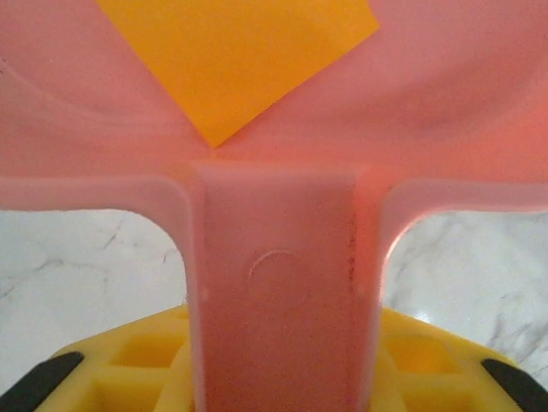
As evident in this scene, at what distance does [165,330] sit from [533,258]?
1.248 feet

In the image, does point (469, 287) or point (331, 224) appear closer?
point (331, 224)

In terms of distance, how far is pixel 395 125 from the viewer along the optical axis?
7.8 centimetres

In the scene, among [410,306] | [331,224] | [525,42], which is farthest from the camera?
[410,306]

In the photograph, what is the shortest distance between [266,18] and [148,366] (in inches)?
2.86

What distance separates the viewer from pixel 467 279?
13.11 inches

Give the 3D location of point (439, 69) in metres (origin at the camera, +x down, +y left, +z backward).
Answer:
(-0.028, -0.034, -0.079)

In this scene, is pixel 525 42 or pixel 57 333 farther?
pixel 57 333

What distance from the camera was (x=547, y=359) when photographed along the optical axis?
0.338 metres

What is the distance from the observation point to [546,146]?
2.45 inches

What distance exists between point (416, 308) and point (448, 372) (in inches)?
10.69

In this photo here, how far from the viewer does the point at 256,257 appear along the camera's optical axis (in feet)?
0.178

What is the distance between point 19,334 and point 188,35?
0.855ft

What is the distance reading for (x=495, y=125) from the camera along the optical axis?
0.236 ft

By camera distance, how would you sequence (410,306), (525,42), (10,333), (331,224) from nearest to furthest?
(331,224), (525,42), (10,333), (410,306)

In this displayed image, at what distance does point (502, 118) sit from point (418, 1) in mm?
29

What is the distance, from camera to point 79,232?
27.2 centimetres

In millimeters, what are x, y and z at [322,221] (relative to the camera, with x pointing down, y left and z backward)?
(2, -7, -54)

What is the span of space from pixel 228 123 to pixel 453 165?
0.042 metres

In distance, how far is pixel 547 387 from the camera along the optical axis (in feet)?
1.095

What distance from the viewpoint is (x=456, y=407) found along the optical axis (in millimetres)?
61

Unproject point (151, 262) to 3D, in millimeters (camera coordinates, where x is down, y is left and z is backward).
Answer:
(41, 88, -280)
